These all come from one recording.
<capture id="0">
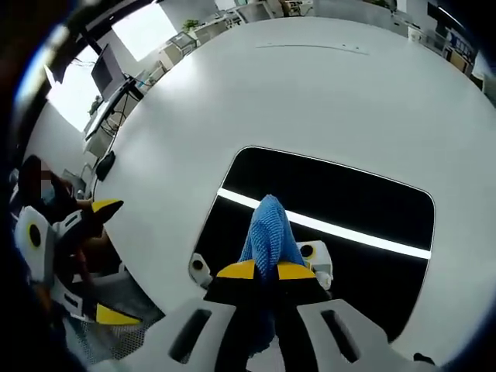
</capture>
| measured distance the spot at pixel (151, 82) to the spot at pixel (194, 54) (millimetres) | 3475 |
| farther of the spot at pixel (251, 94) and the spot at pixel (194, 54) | spot at pixel (194, 54) |
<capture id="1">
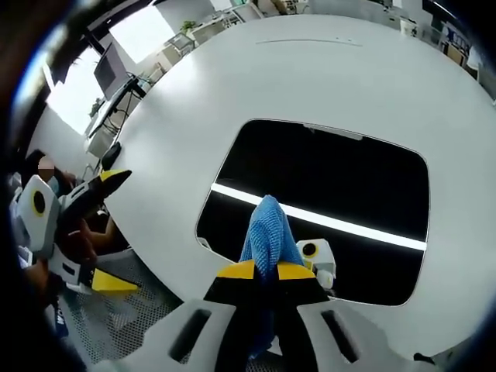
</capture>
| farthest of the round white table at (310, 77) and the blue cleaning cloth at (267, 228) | round white table |
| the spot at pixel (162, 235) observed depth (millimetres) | 181 |
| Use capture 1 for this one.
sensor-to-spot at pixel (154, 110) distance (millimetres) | 348 |
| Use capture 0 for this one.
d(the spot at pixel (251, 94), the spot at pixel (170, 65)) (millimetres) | 3910 |
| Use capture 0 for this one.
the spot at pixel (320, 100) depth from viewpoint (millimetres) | 188 |
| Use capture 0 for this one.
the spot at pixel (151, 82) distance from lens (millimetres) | 2560 |
